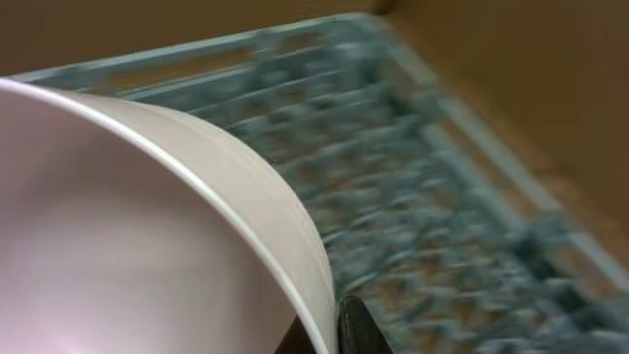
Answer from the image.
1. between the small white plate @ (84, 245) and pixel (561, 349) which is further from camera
pixel (561, 349)
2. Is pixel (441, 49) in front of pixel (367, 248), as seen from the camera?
no
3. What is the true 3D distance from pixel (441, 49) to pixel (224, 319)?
62.4 cm
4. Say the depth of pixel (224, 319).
12.1 cm
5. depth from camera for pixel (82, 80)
35.6 cm
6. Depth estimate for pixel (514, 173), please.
39.8 cm
